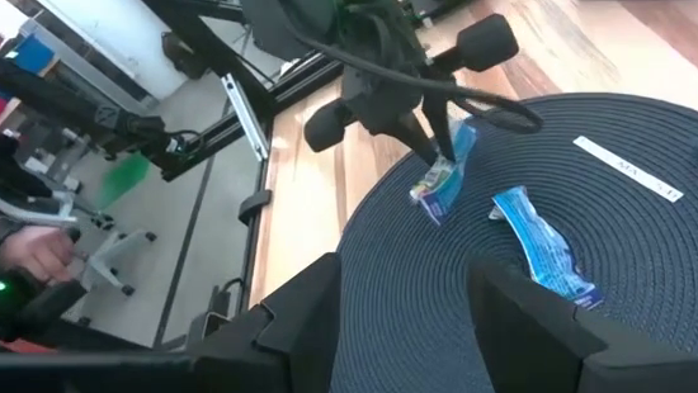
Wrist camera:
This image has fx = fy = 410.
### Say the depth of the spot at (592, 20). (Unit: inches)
16.9 in from the camera.

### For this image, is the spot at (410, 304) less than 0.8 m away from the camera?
yes

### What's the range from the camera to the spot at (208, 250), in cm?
Estimated at 234.3 cm.

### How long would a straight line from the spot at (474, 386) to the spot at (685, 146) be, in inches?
Close to 9.4 in.

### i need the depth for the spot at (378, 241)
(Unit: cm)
Approximately 42.0 cm.

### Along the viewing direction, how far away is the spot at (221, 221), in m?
About 2.456 m.

